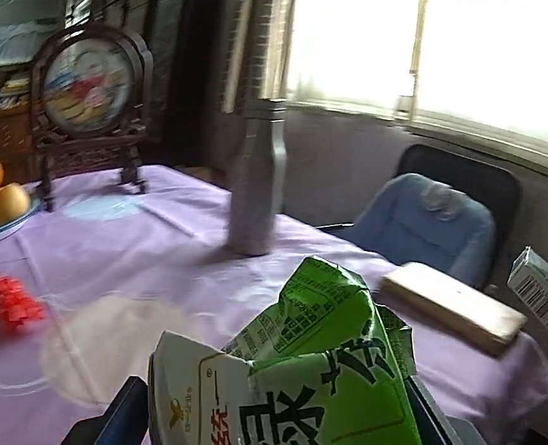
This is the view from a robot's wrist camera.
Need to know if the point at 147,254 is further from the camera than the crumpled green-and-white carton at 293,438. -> Yes
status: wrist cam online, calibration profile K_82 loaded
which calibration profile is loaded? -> K_82
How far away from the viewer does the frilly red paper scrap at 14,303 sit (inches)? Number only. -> 11.8
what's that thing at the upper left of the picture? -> round decorative panel in a dark wooden stand
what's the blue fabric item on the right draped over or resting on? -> It's on a dark-backed chair beside the table.
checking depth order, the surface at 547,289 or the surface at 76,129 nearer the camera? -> surface at 547,289
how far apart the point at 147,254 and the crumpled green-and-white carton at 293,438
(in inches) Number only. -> 17.7
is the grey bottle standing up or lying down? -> The grey bottle is standing upright.
